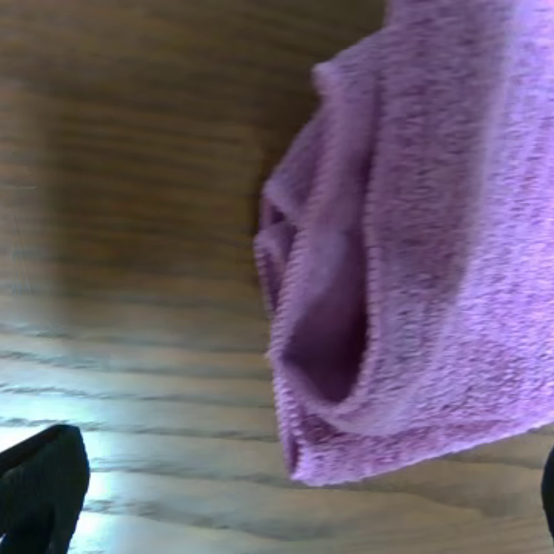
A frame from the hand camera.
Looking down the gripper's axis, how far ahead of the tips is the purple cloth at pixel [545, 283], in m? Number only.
0.07
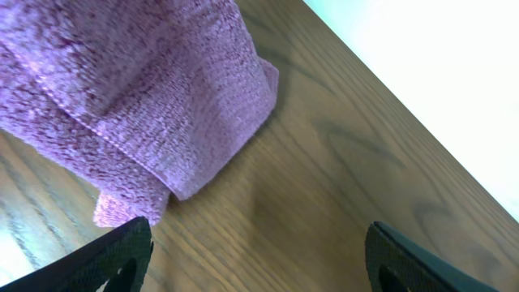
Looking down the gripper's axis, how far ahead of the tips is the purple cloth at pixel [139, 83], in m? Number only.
0.04
